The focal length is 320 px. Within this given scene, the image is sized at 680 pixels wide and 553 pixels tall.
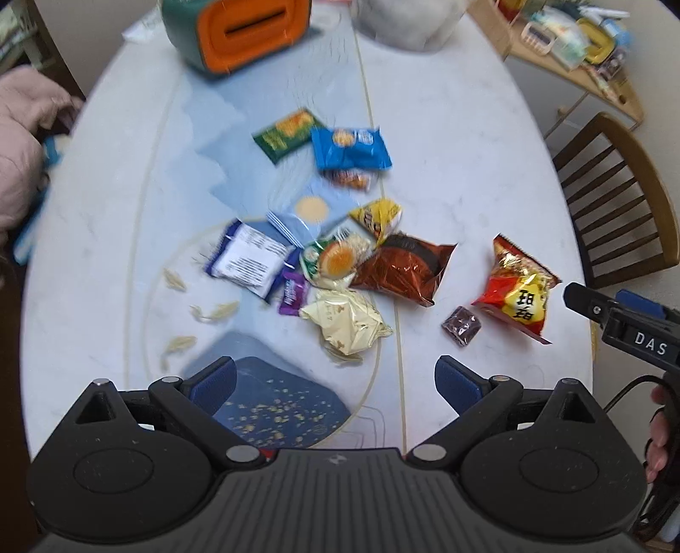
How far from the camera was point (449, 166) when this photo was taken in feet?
1.264

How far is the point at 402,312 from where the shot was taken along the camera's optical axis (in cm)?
32.9

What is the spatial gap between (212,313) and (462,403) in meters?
0.264

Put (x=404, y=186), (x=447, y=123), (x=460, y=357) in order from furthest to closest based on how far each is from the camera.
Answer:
(x=447, y=123), (x=404, y=186), (x=460, y=357)

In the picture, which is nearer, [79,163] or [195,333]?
[195,333]

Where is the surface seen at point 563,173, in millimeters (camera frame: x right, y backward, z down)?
(714, -770, -346)

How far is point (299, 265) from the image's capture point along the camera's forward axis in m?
0.315

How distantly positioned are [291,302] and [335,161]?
0.528 feet

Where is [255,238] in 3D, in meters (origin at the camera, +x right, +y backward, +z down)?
(-0.082, -0.314, -0.046)

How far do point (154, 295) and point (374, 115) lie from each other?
1.179ft

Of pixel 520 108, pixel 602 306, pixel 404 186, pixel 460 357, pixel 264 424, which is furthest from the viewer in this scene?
pixel 520 108

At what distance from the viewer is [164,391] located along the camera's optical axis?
3.23 inches

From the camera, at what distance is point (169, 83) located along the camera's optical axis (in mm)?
375

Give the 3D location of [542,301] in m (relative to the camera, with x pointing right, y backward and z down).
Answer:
(0.215, -0.283, 0.019)

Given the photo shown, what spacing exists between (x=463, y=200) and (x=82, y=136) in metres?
0.572

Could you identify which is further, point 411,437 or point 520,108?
point 520,108

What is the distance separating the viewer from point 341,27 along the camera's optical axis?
1.471 feet

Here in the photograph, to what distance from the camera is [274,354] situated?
304mm

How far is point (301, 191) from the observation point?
34.2cm

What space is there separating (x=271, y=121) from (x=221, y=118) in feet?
0.230

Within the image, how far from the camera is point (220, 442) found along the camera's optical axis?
0.063 metres

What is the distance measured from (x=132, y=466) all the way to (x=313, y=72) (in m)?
0.504
